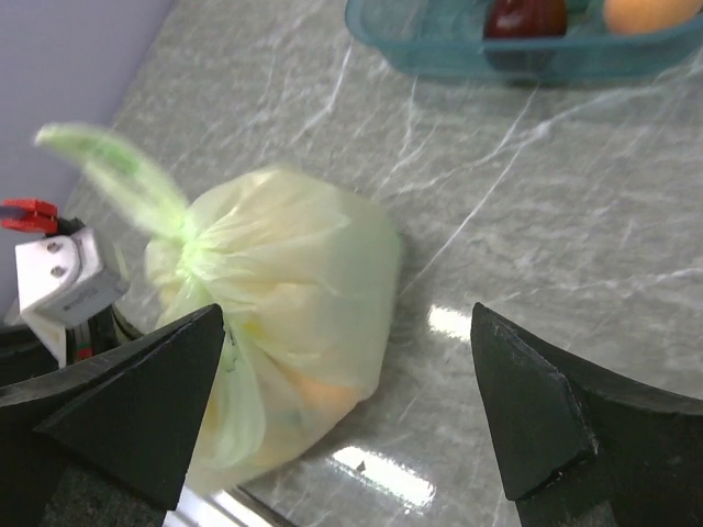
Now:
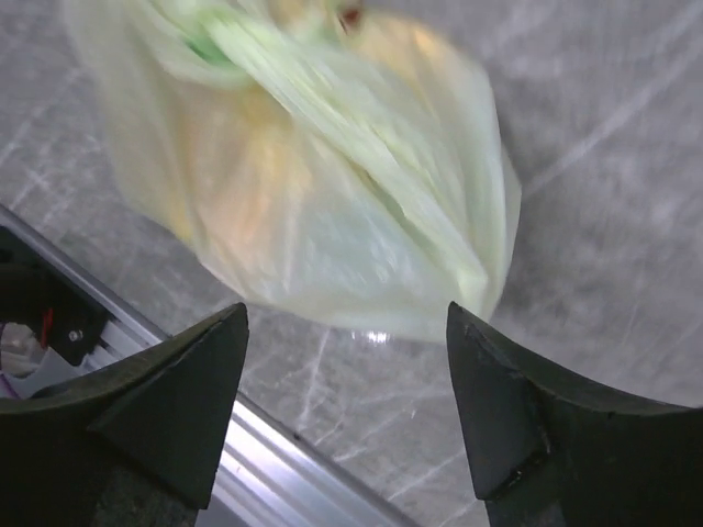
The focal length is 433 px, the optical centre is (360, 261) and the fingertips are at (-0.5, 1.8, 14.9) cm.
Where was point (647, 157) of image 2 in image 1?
[503, 225]
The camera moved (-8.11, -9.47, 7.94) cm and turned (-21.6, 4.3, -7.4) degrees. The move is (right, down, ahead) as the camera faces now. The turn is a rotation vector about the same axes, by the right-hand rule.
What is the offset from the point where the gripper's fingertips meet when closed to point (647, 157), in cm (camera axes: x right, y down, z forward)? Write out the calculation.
In image 1: (503, 225)
Lens distortion: small
Corrected for the turn = (503, 225) rotated by (21.6, -4.3, 7.4) degrees = (495, 69)
Shift in x = 495 - 647 = -152 px
Pixels from centre = 495 - 360 = 135 px
Depth = (focal length * move right - pixels from centre * move ahead) / shift = (433 * (-8.11) - 135 * 7.94) / (-152) = (-3511.63 - 1071.9) / (-152) = -4583.53 / (-152) = 30.2 cm
Right of the camera ≈ 20.4 cm
Down from the camera ≈ -7.3 cm
Offset = (right, down, depth) - fingertips = (20.4, -7.3, 30.2) - (-0.5, 1.8, 14.9) = (20.9, -9.1, 15.3) cm
Between the fingers? no
